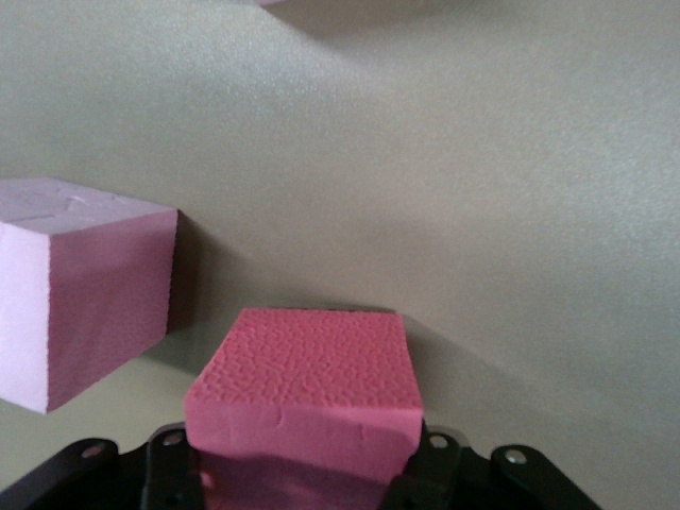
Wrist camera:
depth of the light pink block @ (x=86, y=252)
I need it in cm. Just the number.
12.6
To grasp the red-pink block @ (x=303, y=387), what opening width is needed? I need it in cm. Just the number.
5.8
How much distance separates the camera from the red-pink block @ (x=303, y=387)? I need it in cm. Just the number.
10.7
